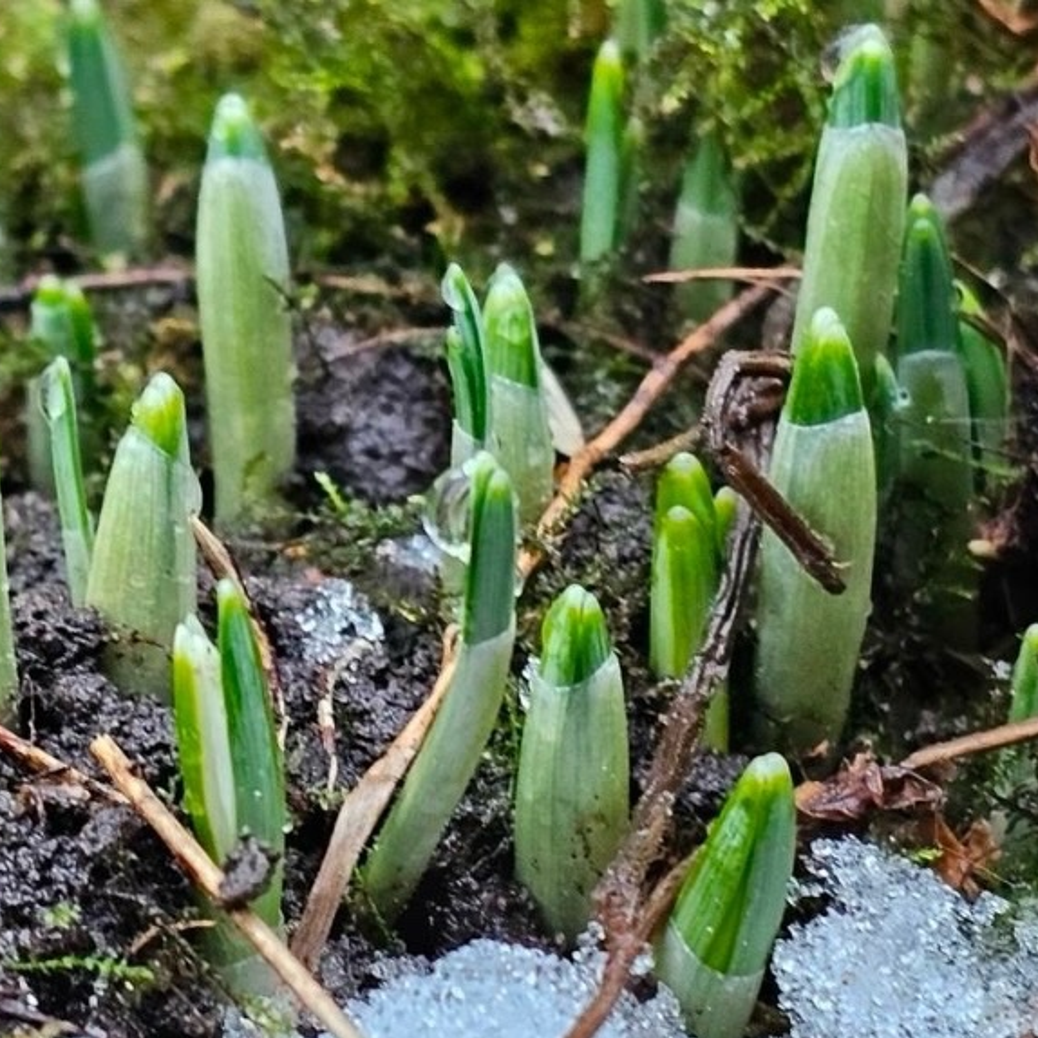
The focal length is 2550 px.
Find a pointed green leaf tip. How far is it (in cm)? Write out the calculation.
Position in the image: (742, 872)
Edges: (717, 971), (774, 754)
Size in pixels = √((774 − 717)² + (971 − 754)²) = 224 px
Physical size ≈ 1.9 cm
Distance = focal length × physical size / size in pixels = 2550 × 1.9 / 224 = 21.6 cm
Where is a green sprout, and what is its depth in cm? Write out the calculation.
Position in the image: (460, 698)
Edges: (391, 923), (507, 474)
Size in pixels = √((507 − 391)² + (923 − 474)²) = 464 px
Physical size ≈ 4.1 cm
Distance = focal length × physical size / size in pixels = 2550 × 4.1 / 464 = 22.5 cm
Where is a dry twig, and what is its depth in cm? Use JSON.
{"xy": [328, 1006], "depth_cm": 21.3}
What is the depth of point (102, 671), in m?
0.24
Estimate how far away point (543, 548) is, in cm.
26.1
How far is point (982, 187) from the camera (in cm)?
30.8
